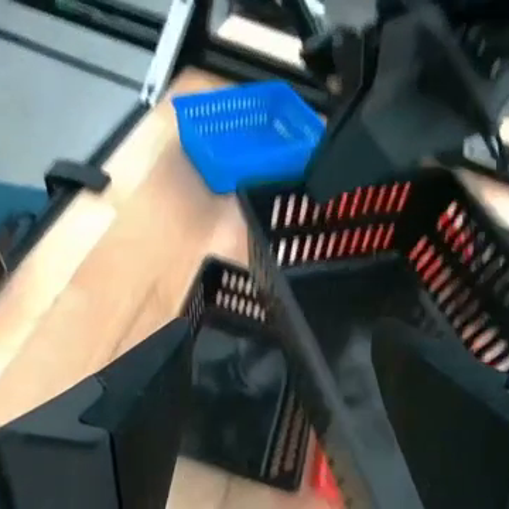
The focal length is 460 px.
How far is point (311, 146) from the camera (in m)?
0.488
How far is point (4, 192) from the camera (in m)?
0.479
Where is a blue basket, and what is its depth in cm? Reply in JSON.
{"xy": [250, 126], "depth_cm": 56.7}
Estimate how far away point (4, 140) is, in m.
1.672
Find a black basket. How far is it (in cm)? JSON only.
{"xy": [246, 430], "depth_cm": 33.8}
